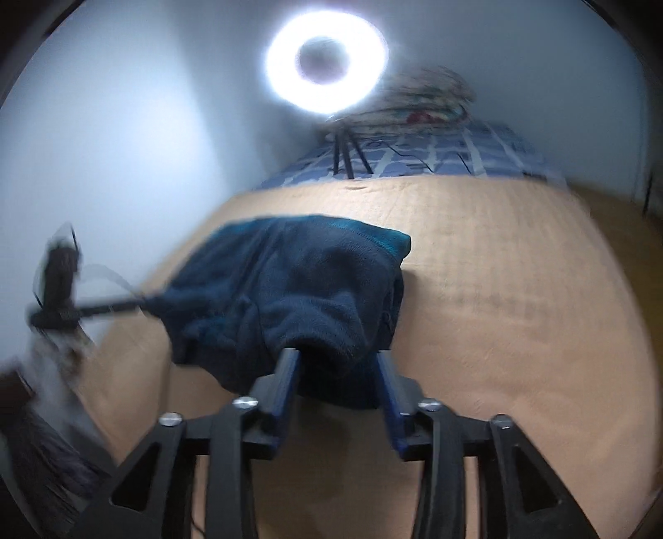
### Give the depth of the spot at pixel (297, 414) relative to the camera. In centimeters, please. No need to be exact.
21

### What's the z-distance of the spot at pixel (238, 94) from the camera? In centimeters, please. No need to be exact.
66

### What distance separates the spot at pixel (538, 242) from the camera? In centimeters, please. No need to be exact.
29

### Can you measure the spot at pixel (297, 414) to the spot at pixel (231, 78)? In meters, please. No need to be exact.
0.97

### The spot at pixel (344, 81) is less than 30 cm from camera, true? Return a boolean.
false

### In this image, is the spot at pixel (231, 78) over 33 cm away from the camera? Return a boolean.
true

